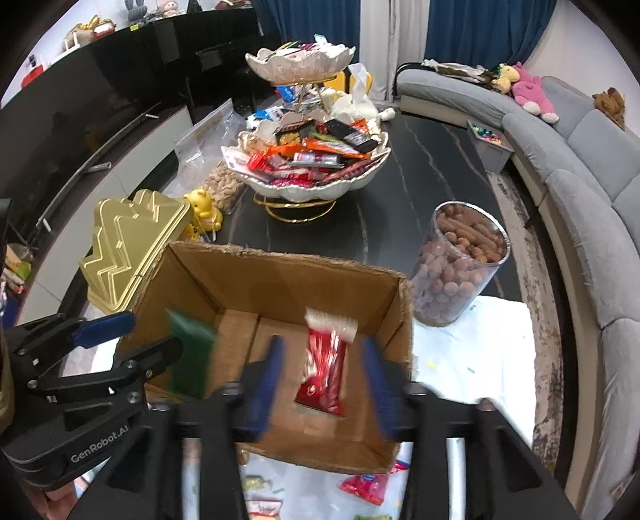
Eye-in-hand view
For the spot at pixel x=170, y=148 versus the spot at pixel x=227, y=316, closer to the camera is the spot at pixel x=227, y=316.
The camera is separated from the spot at pixel x=151, y=170 by 106 centimeters.
From the look of it, the spot at pixel x=524, y=274 is 81 centimeters from the camera.
